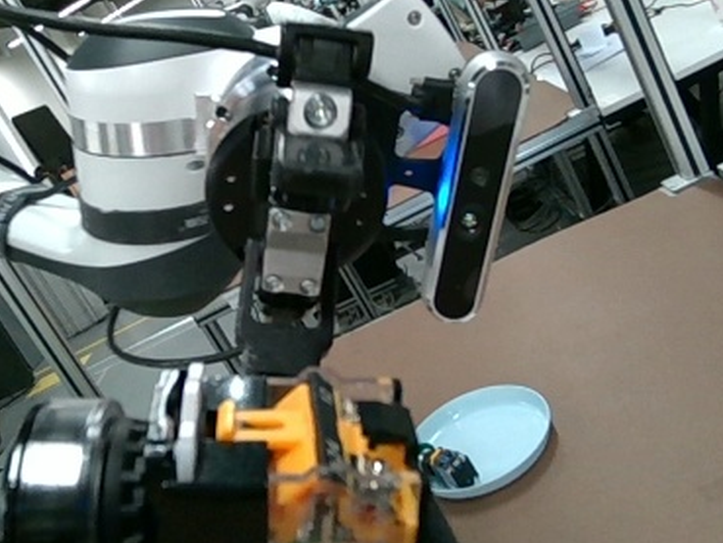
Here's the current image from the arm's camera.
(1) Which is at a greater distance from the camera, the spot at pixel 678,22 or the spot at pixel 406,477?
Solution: As for the spot at pixel 678,22 and the spot at pixel 406,477, the farther away is the spot at pixel 678,22.
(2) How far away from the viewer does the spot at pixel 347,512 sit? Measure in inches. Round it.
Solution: The distance between the lens and the spot at pixel 347,512 is 5 in.
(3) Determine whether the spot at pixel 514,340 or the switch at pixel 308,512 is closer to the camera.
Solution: Between the spot at pixel 514,340 and the switch at pixel 308,512, the one that comes first in depth is the switch at pixel 308,512.
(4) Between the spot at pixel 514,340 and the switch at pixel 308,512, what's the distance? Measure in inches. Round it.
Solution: The segment joining the spot at pixel 514,340 and the switch at pixel 308,512 has a length of 40 in.
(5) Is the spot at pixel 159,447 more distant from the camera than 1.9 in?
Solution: yes
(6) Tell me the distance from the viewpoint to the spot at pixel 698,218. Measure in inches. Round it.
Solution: From the lens, the spot at pixel 698,218 is about 46 in away.
